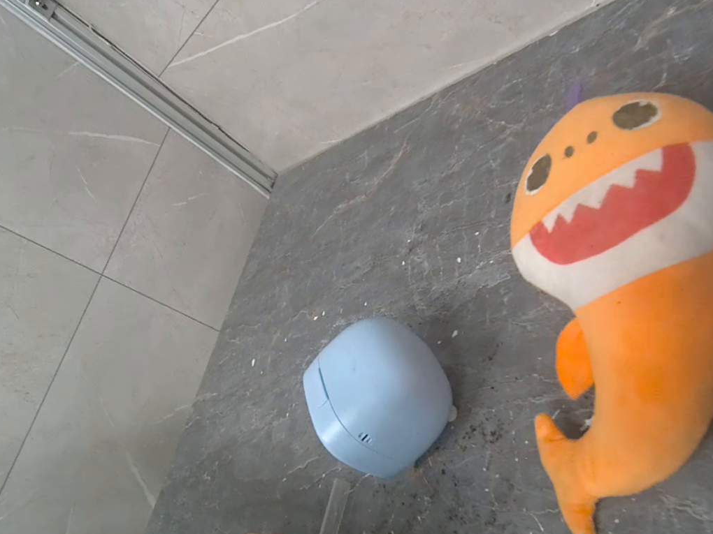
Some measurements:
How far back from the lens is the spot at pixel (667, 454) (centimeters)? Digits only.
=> 21.5
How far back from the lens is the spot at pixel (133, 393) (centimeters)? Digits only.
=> 72.7
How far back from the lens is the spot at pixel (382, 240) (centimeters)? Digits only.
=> 53.6
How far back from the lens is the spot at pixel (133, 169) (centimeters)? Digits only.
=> 78.7
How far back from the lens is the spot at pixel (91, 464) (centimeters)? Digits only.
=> 67.6
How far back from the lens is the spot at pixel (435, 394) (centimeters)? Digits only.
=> 31.8
